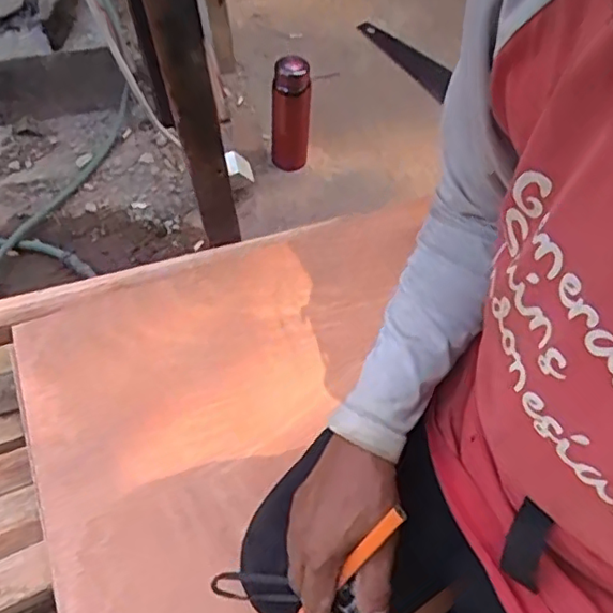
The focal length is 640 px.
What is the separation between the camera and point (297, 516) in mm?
487

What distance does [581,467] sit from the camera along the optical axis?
0.332m

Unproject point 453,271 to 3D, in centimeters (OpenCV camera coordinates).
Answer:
(11.4, -2.7, 49.7)

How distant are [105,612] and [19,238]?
778mm

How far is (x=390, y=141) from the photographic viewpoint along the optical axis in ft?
4.762

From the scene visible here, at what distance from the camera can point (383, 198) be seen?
4.543 ft

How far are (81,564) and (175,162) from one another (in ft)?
3.024

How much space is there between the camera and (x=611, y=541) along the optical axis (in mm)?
352

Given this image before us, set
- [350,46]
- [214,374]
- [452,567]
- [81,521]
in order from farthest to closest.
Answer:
[350,46], [214,374], [81,521], [452,567]

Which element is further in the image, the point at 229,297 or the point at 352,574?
the point at 229,297

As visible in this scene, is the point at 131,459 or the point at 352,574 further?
the point at 131,459

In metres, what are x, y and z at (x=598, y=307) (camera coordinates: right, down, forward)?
(0.129, 0.000, 0.284)

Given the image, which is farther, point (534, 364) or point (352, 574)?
point (352, 574)

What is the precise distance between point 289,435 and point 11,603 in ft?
1.212

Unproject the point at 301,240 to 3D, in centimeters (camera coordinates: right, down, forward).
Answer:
(-0.7, -10.2, 99.5)

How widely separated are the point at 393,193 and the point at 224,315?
601 millimetres

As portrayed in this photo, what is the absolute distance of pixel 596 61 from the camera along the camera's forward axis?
262 millimetres

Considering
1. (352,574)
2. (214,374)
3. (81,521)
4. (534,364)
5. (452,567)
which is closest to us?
(534,364)

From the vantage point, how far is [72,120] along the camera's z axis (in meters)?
1.426

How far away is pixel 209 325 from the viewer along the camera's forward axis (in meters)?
0.899

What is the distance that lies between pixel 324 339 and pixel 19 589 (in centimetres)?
46.9

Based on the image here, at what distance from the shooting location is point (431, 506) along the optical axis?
64.7 centimetres

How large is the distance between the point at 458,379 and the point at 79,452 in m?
0.493
